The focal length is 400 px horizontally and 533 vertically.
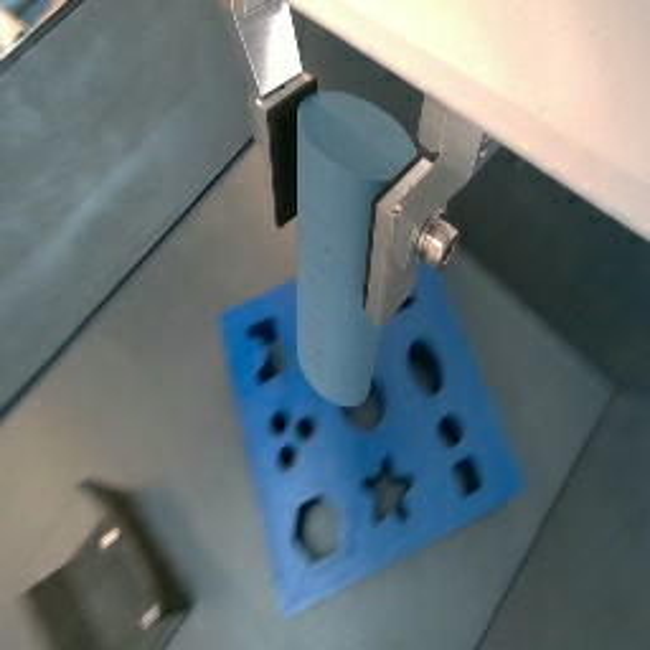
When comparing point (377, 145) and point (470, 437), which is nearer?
point (377, 145)

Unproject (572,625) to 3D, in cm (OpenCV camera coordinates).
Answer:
(20.5, 18.2, 31.6)

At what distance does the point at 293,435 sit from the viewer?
0.38 m

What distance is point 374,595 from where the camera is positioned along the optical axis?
37.7 centimetres

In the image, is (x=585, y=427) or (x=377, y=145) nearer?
(x=377, y=145)

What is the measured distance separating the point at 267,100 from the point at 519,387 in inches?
15.38

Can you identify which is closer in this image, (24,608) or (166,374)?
(24,608)

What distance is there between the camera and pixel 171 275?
505 mm

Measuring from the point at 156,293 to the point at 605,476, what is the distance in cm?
50.8

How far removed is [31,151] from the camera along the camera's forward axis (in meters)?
0.45

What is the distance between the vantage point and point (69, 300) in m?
0.48

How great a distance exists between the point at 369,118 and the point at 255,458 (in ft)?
0.97

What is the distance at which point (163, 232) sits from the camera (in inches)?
20.40

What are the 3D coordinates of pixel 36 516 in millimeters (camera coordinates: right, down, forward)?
(-308, 158, 430)

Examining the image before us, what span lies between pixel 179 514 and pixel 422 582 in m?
0.25

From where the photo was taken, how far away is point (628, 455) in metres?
0.36

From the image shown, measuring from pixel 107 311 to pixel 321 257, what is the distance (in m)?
0.45

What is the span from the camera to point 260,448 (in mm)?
379

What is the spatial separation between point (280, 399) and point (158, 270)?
231 mm

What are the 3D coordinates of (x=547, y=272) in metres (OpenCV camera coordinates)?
(0.237, -0.040, 0.406)

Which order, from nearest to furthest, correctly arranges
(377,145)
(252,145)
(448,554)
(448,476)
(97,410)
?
(377,145) < (448,476) < (448,554) < (97,410) < (252,145)

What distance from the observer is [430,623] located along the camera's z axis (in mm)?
366

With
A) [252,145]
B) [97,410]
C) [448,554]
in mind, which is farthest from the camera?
[252,145]
